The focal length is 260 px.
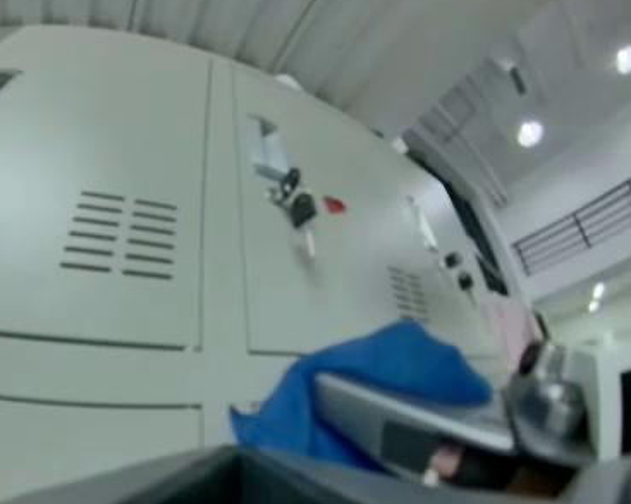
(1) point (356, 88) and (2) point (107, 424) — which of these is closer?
(2) point (107, 424)

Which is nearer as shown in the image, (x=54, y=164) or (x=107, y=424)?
(x=107, y=424)

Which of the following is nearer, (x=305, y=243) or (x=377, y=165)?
(x=305, y=243)

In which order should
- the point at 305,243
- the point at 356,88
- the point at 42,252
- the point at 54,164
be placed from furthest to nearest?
1. the point at 356,88
2. the point at 305,243
3. the point at 54,164
4. the point at 42,252

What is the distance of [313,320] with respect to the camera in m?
0.19

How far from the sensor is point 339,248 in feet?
0.85

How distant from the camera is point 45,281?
0.09 metres

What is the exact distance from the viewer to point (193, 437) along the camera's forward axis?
0.10m

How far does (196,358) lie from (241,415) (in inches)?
1.64

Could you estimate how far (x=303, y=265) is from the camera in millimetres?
214

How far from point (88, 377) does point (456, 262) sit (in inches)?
17.58

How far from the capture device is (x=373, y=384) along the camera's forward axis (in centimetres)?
12.2

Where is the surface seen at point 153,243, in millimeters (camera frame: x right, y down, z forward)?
(-98, -9, 141)

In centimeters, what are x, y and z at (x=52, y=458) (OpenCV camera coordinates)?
(-11.0, 8.6, 5.0)

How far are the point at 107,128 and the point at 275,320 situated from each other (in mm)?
207

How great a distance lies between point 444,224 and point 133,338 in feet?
1.94

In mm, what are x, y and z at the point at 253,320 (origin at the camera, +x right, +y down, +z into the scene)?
(-38, 43, 158)

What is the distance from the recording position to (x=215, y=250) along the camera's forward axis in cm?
16.8

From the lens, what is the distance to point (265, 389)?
138mm

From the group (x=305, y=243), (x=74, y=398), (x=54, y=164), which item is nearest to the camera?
(x=74, y=398)

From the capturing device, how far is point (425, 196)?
0.56 meters

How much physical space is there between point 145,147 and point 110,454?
21.7cm

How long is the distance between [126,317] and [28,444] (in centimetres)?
8.2
